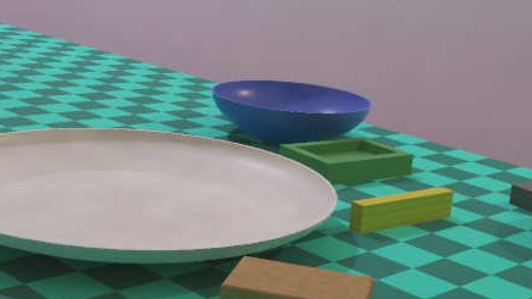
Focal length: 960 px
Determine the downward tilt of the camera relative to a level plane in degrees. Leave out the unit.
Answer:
14
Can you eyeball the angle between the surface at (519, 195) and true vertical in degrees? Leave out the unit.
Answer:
1
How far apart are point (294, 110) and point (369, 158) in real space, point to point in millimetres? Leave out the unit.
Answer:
171
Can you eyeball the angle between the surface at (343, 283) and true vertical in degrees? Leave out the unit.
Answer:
90
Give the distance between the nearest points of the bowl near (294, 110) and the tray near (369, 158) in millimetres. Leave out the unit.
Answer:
13
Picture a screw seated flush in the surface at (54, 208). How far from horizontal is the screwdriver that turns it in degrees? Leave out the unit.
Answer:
90
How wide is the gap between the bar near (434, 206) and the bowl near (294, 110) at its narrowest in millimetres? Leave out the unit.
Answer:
140
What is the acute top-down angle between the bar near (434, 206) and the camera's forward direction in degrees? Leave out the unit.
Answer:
51
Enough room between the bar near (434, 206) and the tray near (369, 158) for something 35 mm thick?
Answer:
Yes.
